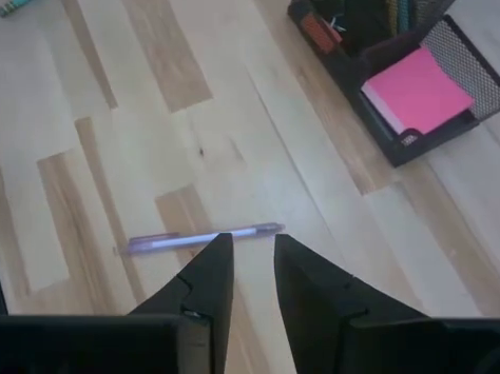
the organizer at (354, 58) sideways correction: 111 mm to the right
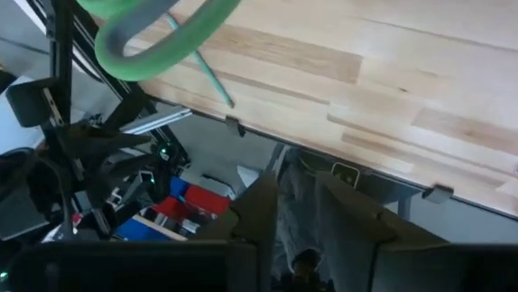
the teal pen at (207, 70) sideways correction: 102 mm to the left
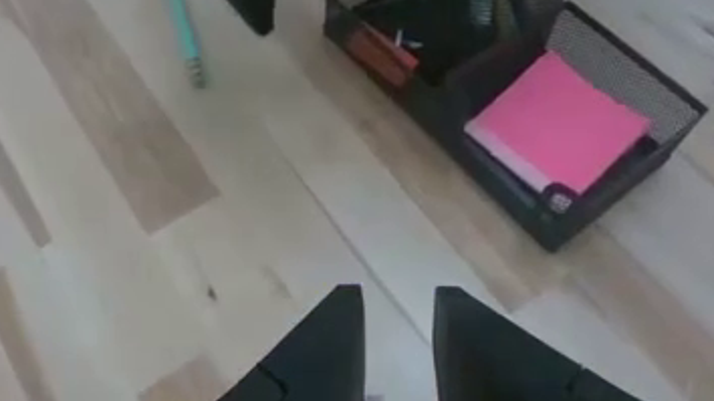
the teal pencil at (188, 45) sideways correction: 108 mm to the left
